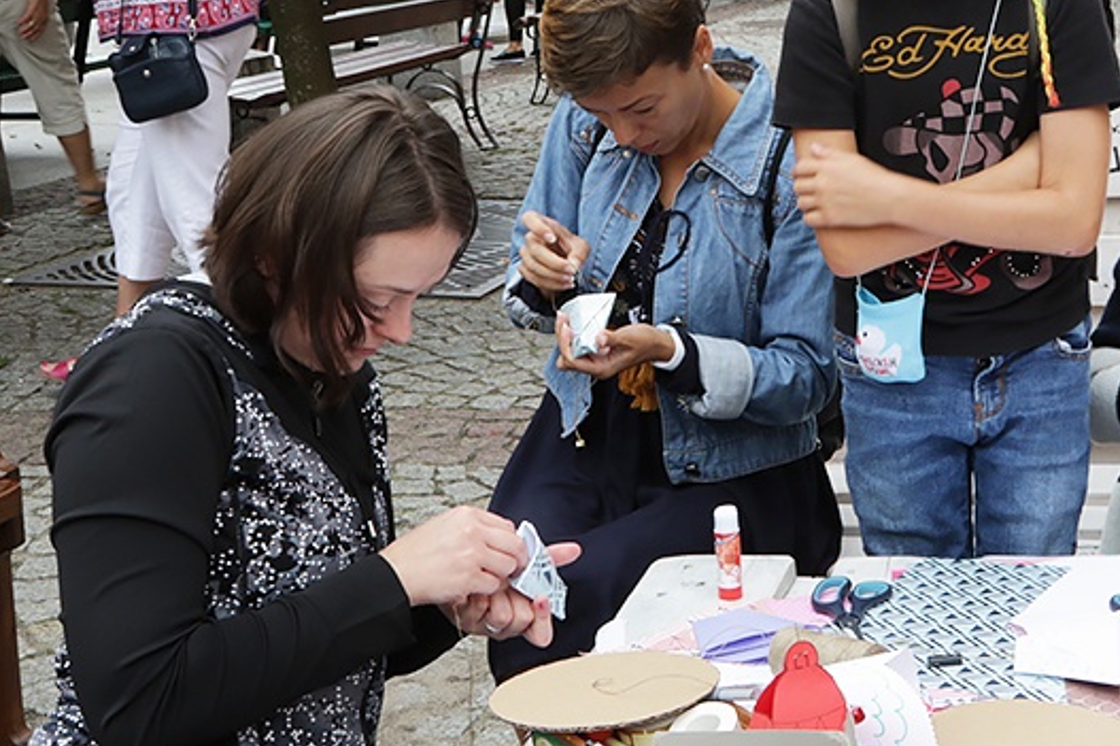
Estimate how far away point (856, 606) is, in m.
2.17
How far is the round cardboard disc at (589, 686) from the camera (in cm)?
183.9
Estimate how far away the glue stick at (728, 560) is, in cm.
225.2
